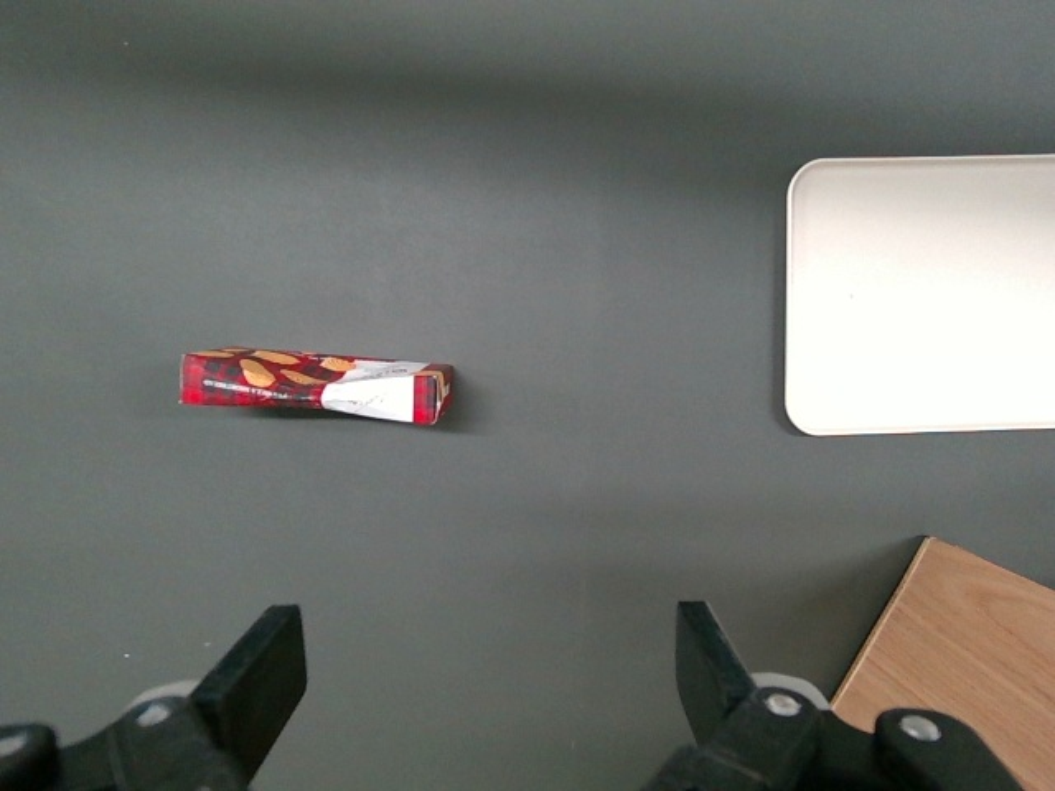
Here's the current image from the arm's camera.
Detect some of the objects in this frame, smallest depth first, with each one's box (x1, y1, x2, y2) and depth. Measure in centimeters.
red snack box: [180, 346, 453, 425], 52.2 cm
wooden board: [832, 539, 1055, 791], 56.5 cm
white tray: [785, 155, 1055, 435], 62.3 cm

